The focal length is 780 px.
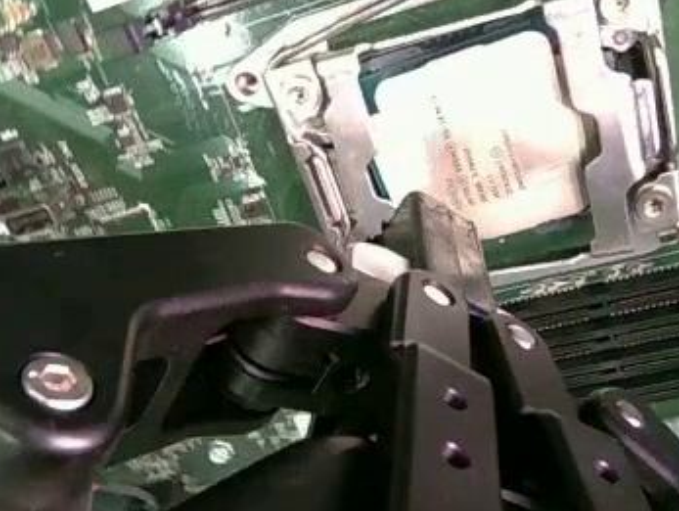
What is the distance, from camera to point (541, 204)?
0.573ft

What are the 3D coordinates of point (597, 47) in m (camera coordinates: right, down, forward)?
(0.051, -0.041, 0.154)

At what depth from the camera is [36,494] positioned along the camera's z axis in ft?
0.226

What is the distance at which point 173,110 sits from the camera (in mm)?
186

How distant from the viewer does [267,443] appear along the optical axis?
0.760ft

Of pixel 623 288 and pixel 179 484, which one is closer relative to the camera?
pixel 623 288

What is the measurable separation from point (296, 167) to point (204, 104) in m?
0.026

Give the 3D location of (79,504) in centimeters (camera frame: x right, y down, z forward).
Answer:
(-2.5, 2.4, 7.3)

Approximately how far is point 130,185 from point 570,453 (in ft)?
0.458

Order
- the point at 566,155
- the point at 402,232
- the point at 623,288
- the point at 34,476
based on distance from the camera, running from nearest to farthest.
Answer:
the point at 34,476 < the point at 402,232 < the point at 566,155 < the point at 623,288

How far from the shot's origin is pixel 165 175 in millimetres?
195

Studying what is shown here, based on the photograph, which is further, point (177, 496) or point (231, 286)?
point (177, 496)

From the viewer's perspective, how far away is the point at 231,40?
17.6 centimetres

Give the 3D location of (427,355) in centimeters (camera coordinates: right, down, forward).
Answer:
(1.1, 1.3, 9.8)

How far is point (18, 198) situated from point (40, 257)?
12.8 centimetres

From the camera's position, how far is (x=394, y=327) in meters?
0.106

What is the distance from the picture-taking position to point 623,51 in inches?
6.46

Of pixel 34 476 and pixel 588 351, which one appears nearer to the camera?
pixel 34 476

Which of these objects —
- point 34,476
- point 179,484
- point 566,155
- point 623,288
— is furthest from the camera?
point 179,484

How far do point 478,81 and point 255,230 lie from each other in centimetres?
7.4

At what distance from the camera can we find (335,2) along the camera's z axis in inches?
6.59

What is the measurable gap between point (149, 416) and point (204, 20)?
106mm
